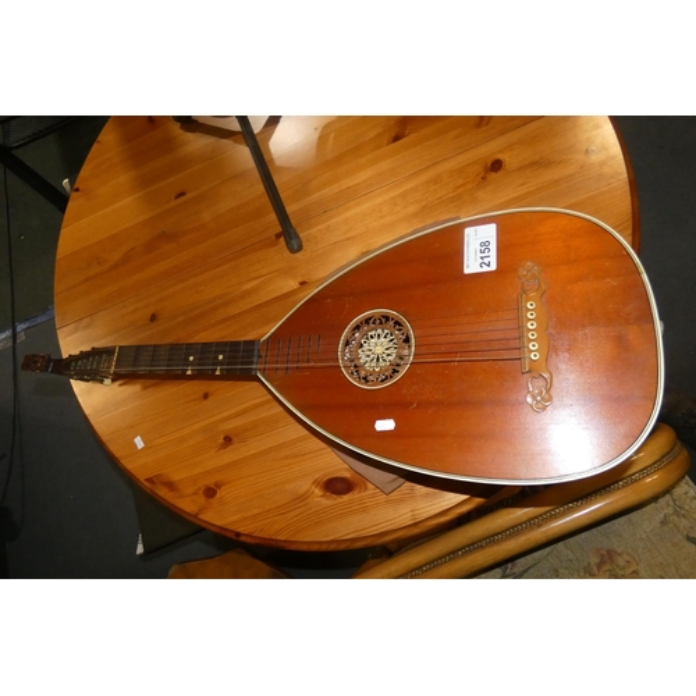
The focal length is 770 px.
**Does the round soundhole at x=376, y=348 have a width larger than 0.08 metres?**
Yes.

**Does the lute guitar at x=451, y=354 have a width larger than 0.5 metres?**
No.

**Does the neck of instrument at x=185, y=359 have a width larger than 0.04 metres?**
Yes.

